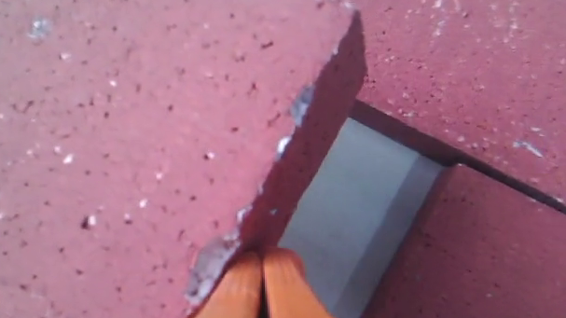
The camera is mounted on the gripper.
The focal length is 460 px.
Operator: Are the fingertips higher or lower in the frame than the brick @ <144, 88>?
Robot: In the frame, the fingertips appear lower than the brick @ <144, 88>.
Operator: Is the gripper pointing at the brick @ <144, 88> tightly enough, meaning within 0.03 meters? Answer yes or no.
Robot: no
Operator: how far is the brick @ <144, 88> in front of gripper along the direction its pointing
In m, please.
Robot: 0.016 meters from the fingertips.
